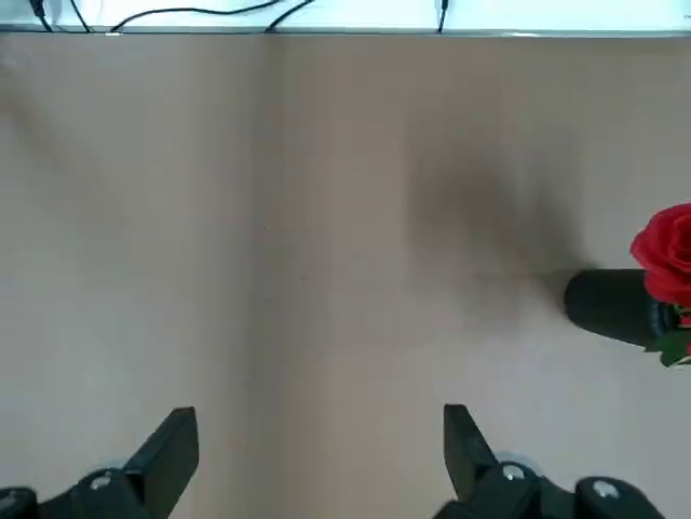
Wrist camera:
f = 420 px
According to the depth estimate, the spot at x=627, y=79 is 65.2 centimetres from the camera.
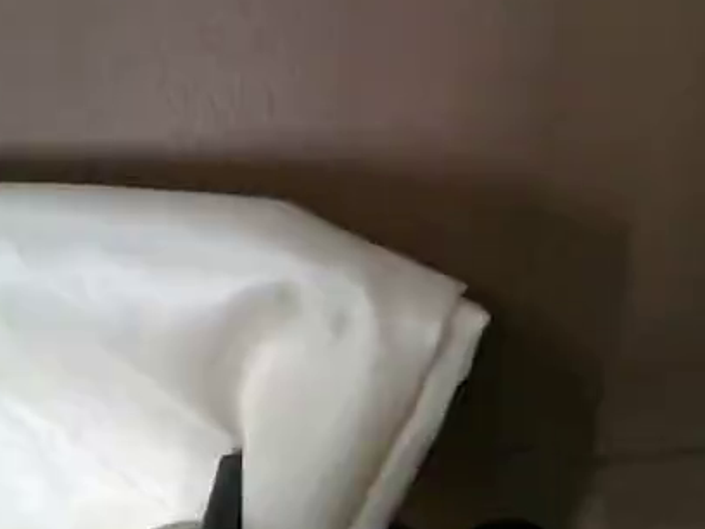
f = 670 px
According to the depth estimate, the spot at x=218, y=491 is 12.7 centimetres from the camera.
